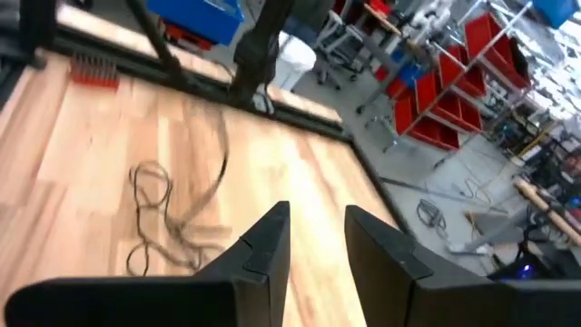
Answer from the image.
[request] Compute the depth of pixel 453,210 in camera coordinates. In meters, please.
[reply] Roughly 3.130 m
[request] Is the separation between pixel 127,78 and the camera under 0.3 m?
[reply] No
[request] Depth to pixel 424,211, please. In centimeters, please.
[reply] Roughly 272.4 cm
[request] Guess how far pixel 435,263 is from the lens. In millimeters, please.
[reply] Roughly 64 mm
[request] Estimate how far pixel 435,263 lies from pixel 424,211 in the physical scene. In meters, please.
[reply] Roughly 2.947 m
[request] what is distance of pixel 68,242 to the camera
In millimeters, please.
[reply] Roughly 305 mm
